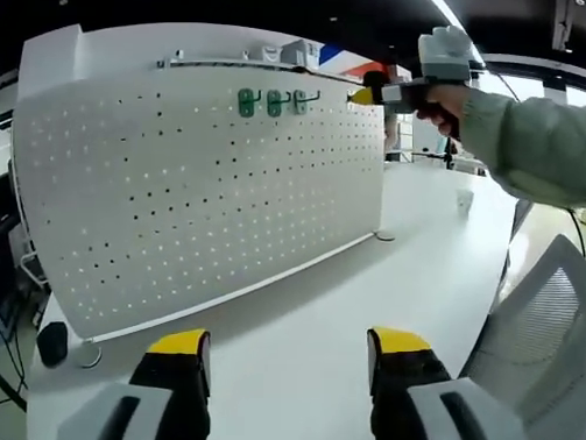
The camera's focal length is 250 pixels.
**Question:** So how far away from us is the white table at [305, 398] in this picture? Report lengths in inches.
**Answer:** 8.9 inches

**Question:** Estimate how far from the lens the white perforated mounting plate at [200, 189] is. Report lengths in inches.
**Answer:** 12.9 inches

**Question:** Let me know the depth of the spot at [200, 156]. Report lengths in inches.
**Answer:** 12.4 inches

